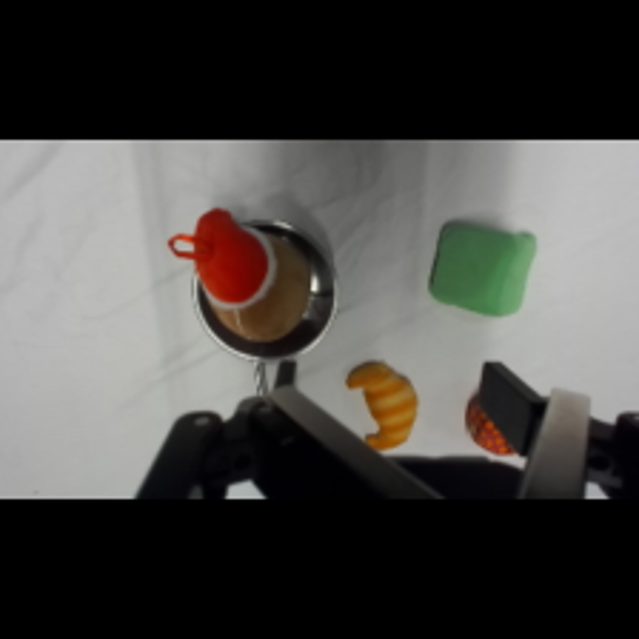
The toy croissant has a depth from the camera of 38.1 cm.
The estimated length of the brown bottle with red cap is 11.7 cm.
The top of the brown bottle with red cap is 11.0 cm above the tabletop.
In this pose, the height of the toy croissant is 2.2 cm.
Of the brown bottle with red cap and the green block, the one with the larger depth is the green block.
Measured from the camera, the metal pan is 34.4 cm away.
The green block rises 4.7 cm from the tabletop.
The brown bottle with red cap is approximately 7.8 cm in width.
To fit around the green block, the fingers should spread 8.6 cm.
